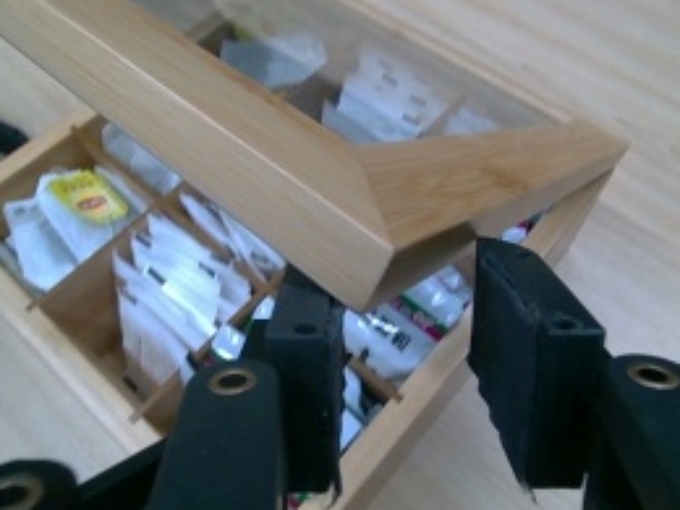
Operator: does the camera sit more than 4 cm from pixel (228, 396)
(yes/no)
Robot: yes
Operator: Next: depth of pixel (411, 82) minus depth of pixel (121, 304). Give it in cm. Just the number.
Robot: 5.5
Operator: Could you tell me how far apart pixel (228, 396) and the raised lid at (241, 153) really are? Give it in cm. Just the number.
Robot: 4.3
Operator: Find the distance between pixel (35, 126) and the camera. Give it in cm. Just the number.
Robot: 38.9
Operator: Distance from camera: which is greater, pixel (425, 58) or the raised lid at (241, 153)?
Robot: pixel (425, 58)
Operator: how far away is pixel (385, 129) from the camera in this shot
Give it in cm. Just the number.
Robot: 28.8
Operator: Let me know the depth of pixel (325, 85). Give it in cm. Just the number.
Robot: 30.7
